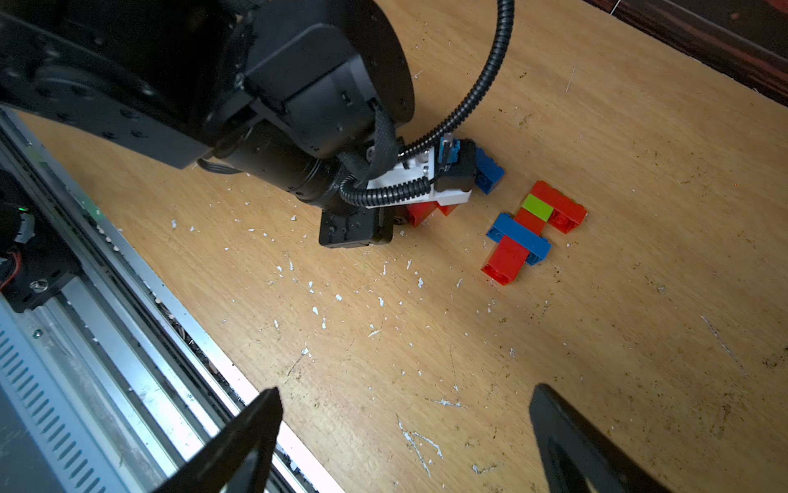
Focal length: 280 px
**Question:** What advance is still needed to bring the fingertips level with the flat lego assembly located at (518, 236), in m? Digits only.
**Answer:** 0.211

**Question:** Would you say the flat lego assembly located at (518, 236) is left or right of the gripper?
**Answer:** right

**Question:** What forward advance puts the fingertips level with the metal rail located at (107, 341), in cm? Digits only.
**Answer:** 16.8

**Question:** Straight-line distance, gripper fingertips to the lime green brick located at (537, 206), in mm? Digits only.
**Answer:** 280

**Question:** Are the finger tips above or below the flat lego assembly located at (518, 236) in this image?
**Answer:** below

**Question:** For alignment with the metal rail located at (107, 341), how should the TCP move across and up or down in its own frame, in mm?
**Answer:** left 333; down 143

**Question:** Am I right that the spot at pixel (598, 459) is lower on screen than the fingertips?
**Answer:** yes

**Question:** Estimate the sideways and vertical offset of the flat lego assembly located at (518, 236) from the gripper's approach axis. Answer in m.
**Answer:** right 0.128; down 0.040

